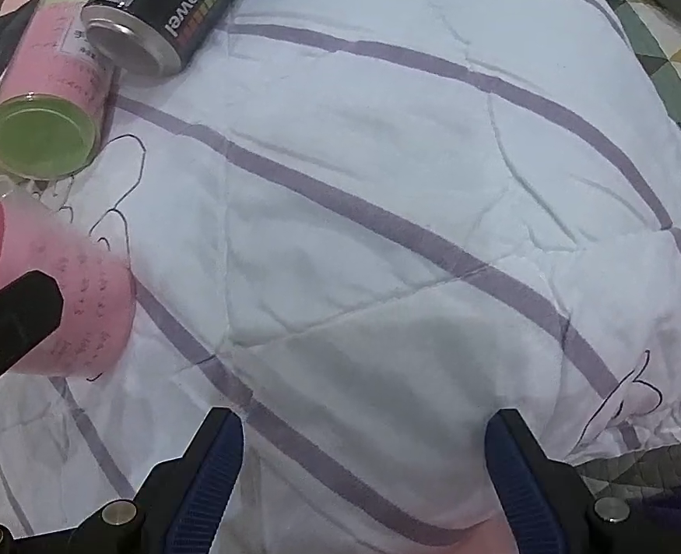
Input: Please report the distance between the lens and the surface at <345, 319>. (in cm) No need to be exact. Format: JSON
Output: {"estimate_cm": 13}
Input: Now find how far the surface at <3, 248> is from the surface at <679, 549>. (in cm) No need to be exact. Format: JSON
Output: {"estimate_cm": 18}
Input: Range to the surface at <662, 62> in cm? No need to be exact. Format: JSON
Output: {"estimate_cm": 43}
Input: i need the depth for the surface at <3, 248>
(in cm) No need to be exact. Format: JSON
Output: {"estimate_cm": 12}
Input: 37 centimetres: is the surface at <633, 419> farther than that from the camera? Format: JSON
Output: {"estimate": false}
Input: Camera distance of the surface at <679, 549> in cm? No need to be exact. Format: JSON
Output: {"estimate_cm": 6}
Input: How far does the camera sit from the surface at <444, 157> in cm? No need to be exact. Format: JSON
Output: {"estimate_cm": 14}
